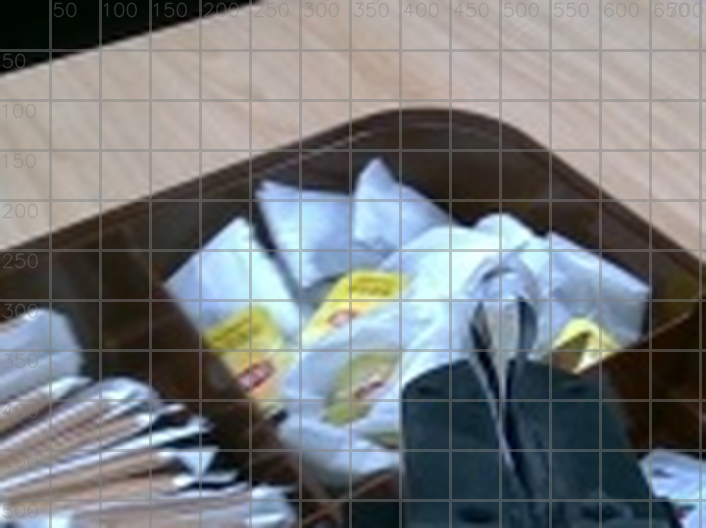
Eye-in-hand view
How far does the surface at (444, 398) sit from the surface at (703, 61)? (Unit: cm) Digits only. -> 42.5
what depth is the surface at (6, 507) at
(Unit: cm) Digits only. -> 25.1
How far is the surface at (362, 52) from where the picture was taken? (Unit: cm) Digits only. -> 50.2
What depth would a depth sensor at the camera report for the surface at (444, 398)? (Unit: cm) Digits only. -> 10.5
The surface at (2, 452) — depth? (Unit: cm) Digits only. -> 27.1
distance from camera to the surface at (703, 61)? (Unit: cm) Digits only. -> 48.2
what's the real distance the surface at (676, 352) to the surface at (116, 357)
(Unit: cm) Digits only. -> 17.6
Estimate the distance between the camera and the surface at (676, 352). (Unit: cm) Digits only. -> 28.1
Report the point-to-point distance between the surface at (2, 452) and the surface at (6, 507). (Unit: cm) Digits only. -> 2.3
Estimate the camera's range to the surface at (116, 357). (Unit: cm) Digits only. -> 32.4
